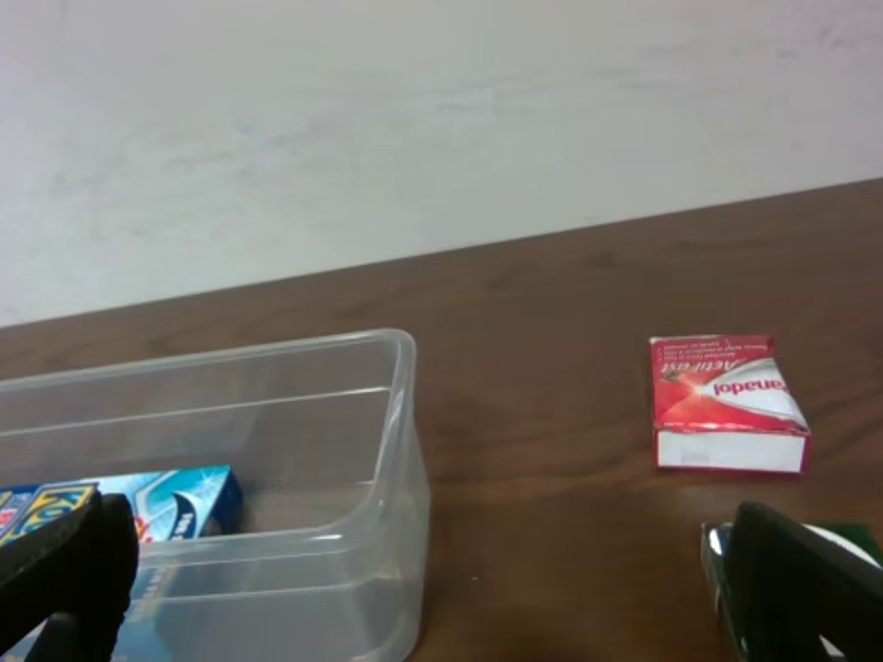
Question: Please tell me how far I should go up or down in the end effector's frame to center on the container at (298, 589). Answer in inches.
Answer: 4 down

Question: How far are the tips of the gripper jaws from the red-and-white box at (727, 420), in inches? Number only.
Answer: 10

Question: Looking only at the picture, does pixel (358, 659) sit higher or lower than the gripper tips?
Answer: lower

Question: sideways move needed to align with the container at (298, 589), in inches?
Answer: 2 to the left

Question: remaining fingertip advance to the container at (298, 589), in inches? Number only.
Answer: 3

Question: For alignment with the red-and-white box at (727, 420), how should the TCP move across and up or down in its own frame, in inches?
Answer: 6 to the right, 4 down

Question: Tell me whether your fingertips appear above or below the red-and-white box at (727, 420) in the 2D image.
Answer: below

